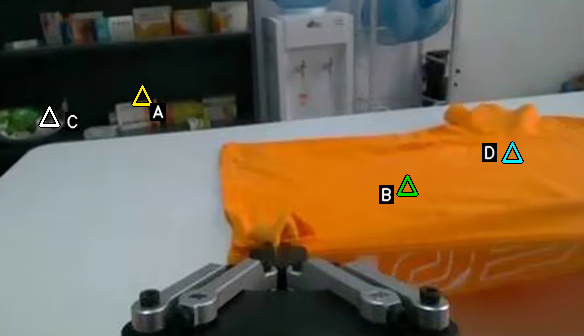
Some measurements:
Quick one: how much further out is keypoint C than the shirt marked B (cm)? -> roughly 125.2 cm
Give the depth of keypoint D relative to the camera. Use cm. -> roughly 53.3 cm
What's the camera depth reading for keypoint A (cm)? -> roughly 184.4 cm
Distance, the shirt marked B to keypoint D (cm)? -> roughly 16.0 cm
